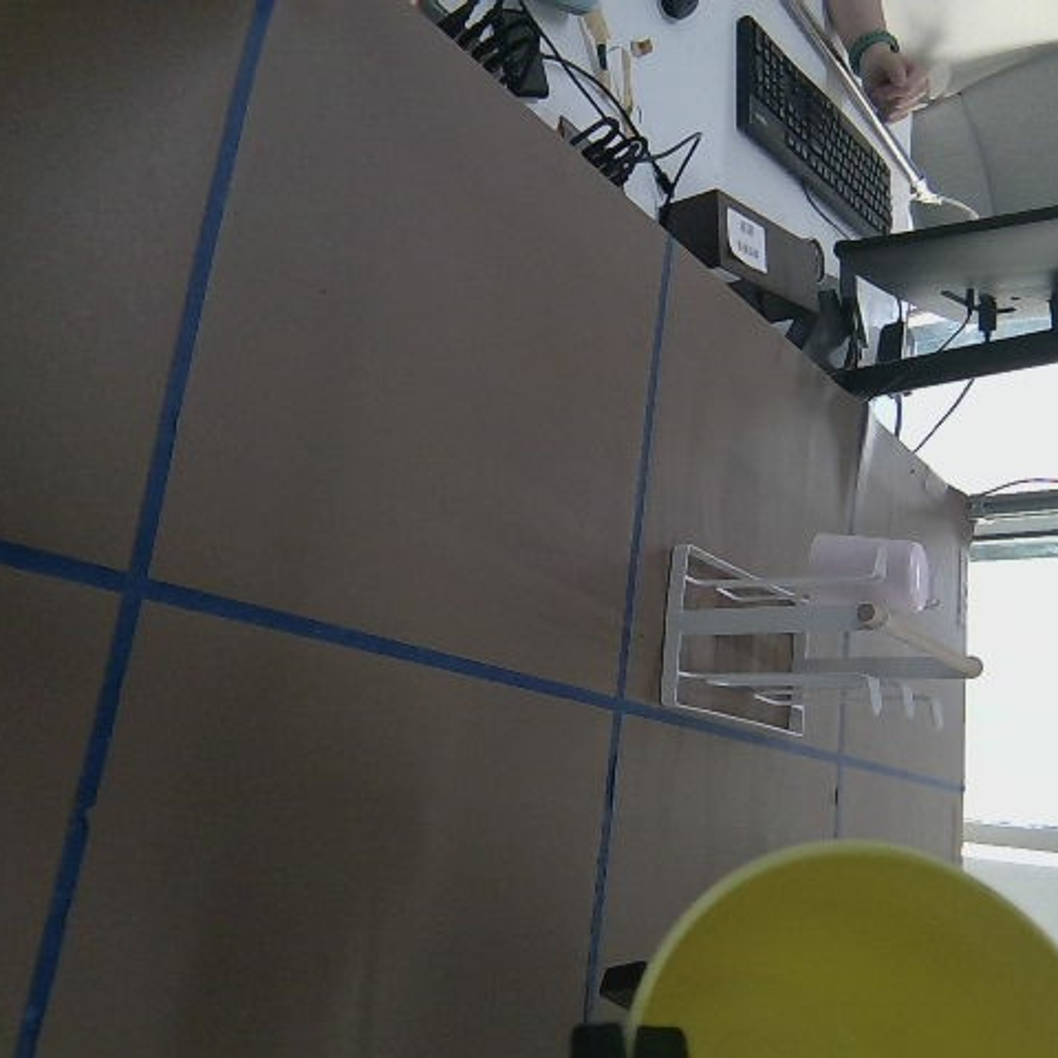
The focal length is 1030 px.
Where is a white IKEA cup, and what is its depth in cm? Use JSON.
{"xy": [836, 556], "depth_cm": 85.5}
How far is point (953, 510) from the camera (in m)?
1.405
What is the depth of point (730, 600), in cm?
90.5
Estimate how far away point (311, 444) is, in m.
0.561
